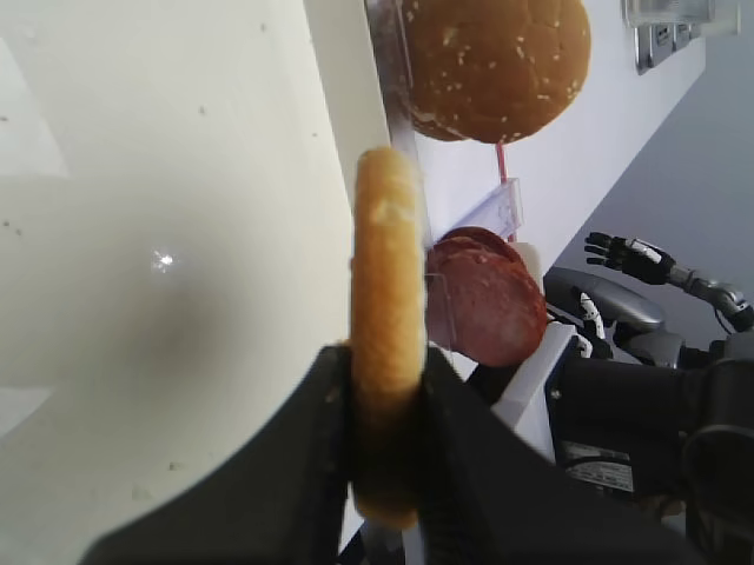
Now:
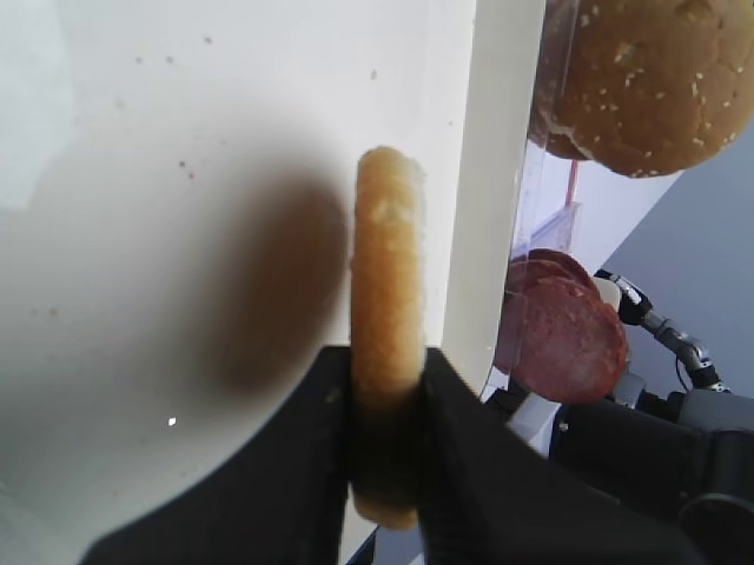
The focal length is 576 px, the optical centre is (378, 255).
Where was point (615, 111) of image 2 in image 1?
[461, 88]
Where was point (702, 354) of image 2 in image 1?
[737, 297]
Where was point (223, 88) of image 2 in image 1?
[33, 156]
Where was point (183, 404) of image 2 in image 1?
[73, 427]
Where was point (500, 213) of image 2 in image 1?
hidden
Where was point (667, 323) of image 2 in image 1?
[693, 274]
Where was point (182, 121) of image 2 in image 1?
out of view
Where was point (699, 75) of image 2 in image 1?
[520, 39]
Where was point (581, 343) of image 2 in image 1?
[500, 305]
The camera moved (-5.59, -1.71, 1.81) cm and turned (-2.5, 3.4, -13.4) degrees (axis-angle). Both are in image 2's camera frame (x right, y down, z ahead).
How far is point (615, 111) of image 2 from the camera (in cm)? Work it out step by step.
Same point in image 1: (461, 88)
Lens distortion: small
Corrected for the turn = (461, 88) rotated by (2.5, -3.4, 13.4) degrees = (467, 82)
Disparity in x = 467 − 615 = -148 px
Pixels from centre = 467 − 378 = 89 px
Depth = (focal length × move right − pixels from centre × move ahead) / disparity = (576 × (-5.59) − 89 × 1.81) / (-148) = (-3219.84 − 161.09) / (-148) = -3380.93 / (-148) = 22.8 cm
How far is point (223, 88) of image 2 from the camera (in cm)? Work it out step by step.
Same point in image 1: (33, 156)
Lens distortion: small
Corrected for the turn = (33, 156) rotated by (2.5, -3.4, 13.4) degrees = (18, 40)
Disparity in x = 18 − 223 = -205 px
Pixels from centre = 18 − 378 = -360 px
Depth = (focal length × move right − pixels from centre × move ahead) / disparity = (576 × (-5.59) − (-360) × 1.81) / (-205) = (-3219.84 − (-651.6)) / (-205) = -2568.24 / (-205) = 12.5 cm
